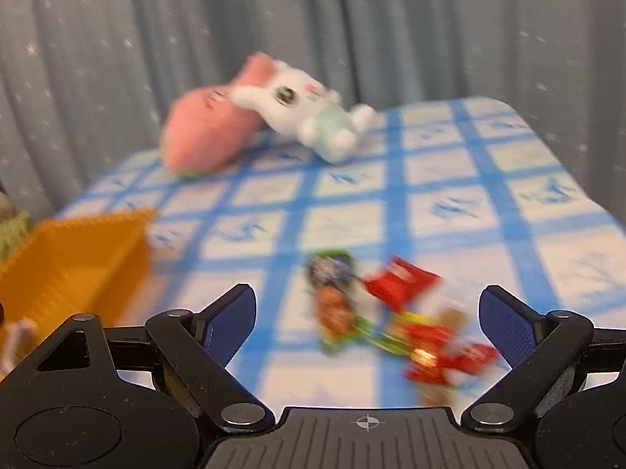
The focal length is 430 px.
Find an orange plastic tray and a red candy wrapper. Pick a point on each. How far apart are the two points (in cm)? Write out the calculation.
Orange plastic tray: pixel (82, 264), depth ≈ 46.1 cm
Red candy wrapper: pixel (404, 279), depth ≈ 34.3 cm
Offset across the image ≈ 40.4 cm
Depth offset = 46.1 - 34.3 = 11.8 cm
Straight-line distance = √(offset across the image² + depth offset²) = √(40.4² + 11.8²) = 42.1 cm
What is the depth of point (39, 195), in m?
1.012
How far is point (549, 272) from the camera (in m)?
0.346
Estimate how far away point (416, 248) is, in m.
0.413
